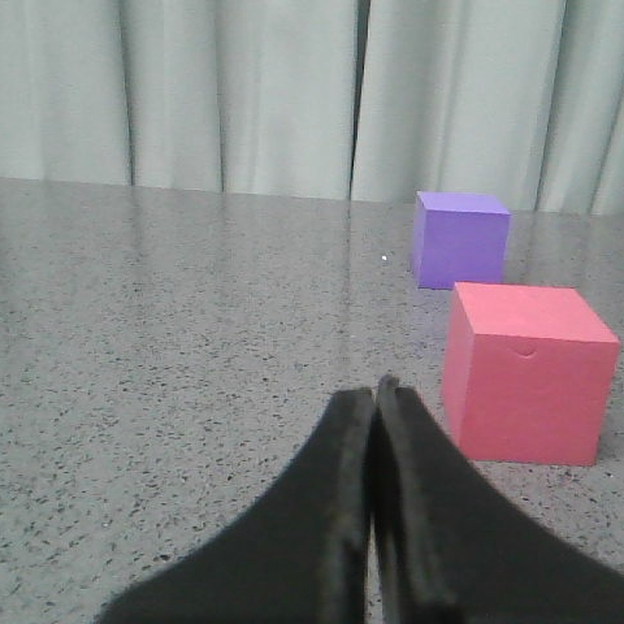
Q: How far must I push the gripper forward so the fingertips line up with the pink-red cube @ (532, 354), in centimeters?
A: 13.8 cm
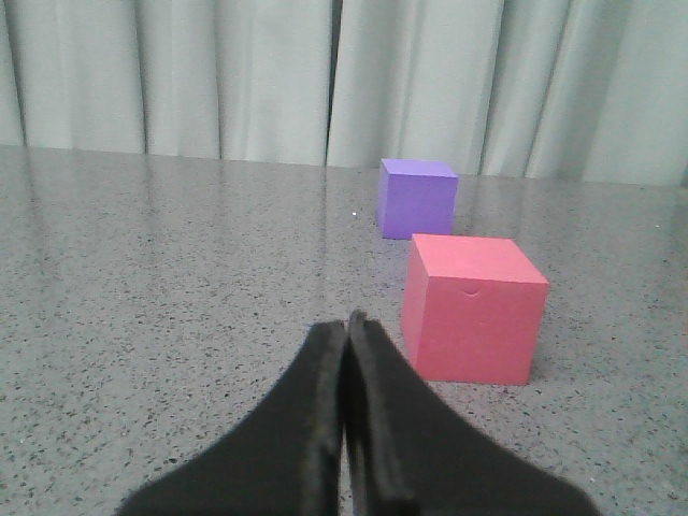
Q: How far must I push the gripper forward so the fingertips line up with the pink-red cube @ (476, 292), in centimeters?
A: 13.8 cm
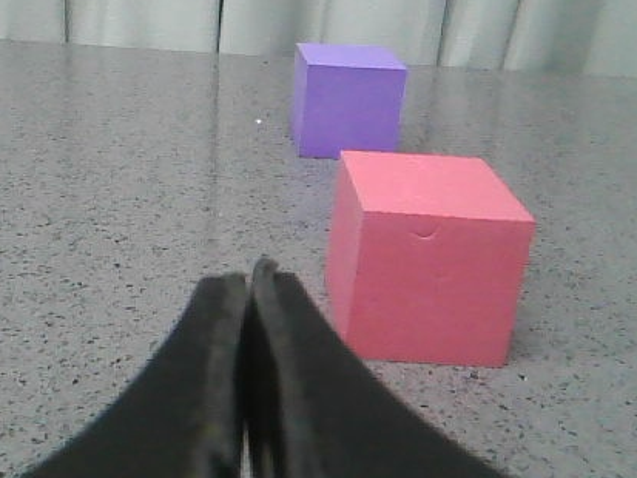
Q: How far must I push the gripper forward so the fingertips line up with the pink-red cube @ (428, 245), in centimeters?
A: 13.9 cm
